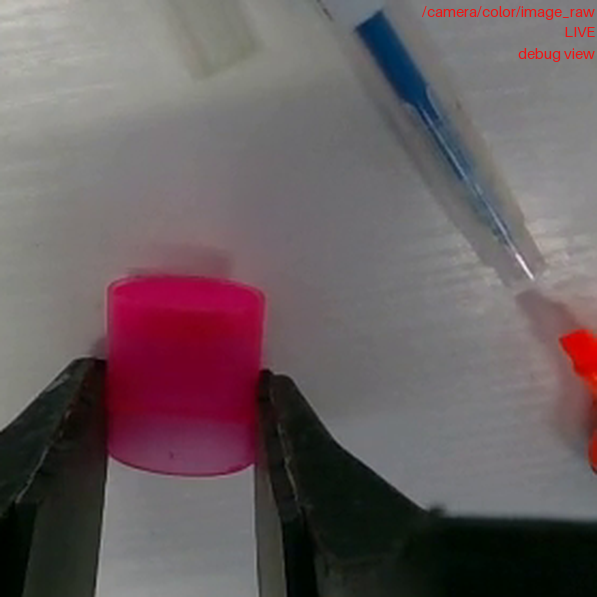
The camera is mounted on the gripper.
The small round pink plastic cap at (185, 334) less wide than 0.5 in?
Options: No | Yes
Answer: No
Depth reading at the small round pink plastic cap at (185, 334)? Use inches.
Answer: 5 in
